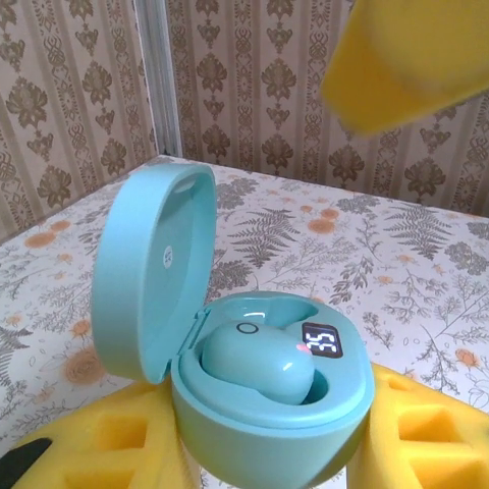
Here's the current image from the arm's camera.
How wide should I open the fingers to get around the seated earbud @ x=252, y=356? 1.2cm.
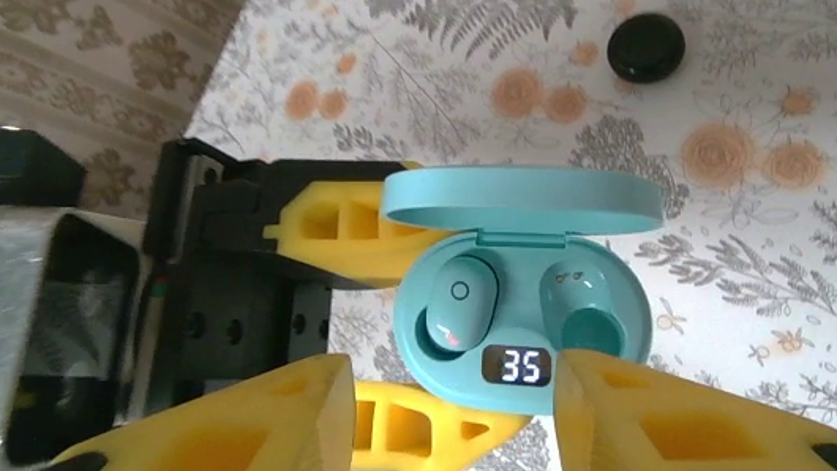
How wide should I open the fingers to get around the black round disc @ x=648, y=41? 4.7cm.
